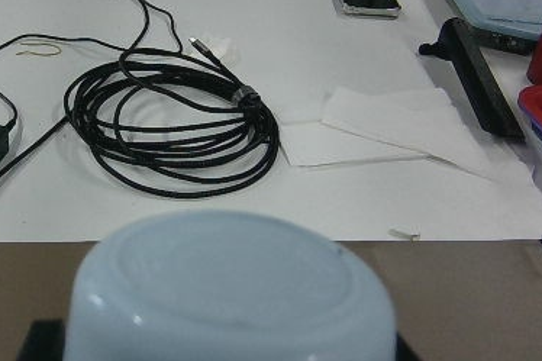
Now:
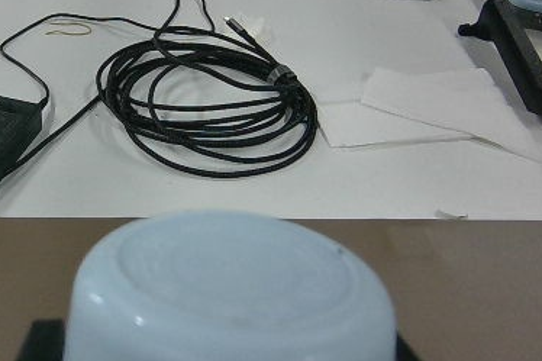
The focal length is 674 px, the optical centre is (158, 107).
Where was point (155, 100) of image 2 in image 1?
[121, 121]
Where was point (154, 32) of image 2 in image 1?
[122, 53]
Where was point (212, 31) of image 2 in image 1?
[178, 52]
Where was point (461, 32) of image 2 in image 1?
[421, 52]
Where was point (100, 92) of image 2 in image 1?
[67, 113]
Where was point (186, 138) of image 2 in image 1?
[150, 159]
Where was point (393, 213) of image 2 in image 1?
[349, 232]
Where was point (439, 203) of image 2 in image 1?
[394, 222]
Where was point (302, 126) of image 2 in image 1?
[264, 147]
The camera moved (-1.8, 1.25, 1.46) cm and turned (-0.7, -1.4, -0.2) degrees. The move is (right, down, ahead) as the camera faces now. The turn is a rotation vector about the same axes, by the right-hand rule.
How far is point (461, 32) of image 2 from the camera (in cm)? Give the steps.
Same point in image 1: (421, 52)
Lens distortion: small
Without the rotation = (421, 52) rotated by (0.7, 1.4, 0.2) degrees = (441, 44)
Shift in x = 441 - 461 = -20 px
Pixels from centre = 441 - 158 = 283 px
Depth = (focal length × move right - pixels from centre × move ahead) / shift = (674 × (-1.8) - 283 × 1.46) / (-20) = (-1213.2 - 413.18) / (-20) = -1626.38 / (-20) = 81.3 cm
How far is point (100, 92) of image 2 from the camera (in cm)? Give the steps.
Same point in image 1: (67, 113)
Lens distortion: small
Without the rotation = (67, 113) rotated by (0.7, 1.4, 0.2) degrees = (84, 104)
Shift in x = 84 - 100 = -16 px
Pixels from centre = 84 - 158 = -74 px
Depth = (focal length × move right - pixels from centre × move ahead) / shift = (674 × (-1.8) - (-74) × 1.46) / (-16) = (-1213.2 - (-108.04)) / (-16) = -1105.16 / (-16) = 69.1 cm
